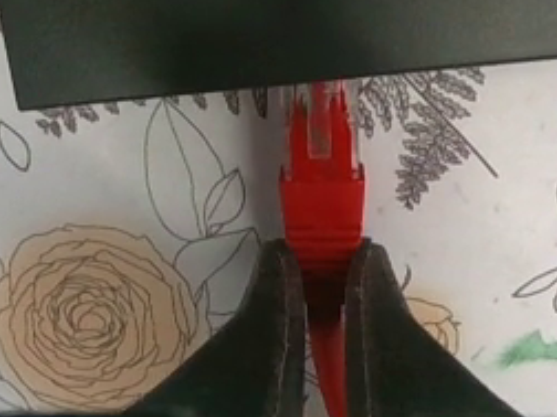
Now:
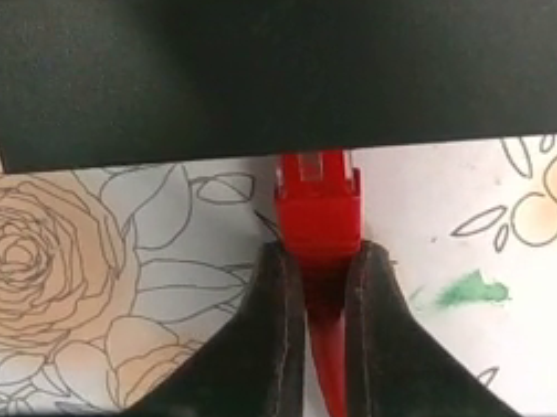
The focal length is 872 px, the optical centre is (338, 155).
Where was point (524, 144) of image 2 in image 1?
out of view
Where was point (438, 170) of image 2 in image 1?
[500, 234]
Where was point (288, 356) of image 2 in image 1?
on the gripper
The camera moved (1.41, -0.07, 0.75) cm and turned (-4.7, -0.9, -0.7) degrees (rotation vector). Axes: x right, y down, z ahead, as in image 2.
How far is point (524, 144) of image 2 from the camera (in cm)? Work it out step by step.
Match in image 1: out of view, so can't triangulate
Depth ≈ 14.4 cm
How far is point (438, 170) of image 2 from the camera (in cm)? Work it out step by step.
Match in image 1: (500, 234)
Lens distortion: small
Corrected for the turn = (500, 234) rotated by (4.7, 0.9, 0.7) degrees = (513, 164)
Parallax in x = 513 - 438 = 75 px
Pixels from centre = 513 - 338 = 175 px
Depth = (focal length · move right - pixels from centre · move ahead) / parallax = (872 · 1.41 - 175 · 0.75) / 75 = (1229.52 - 131.25) / 75 = 1098.27 / 75 = 14.6 cm
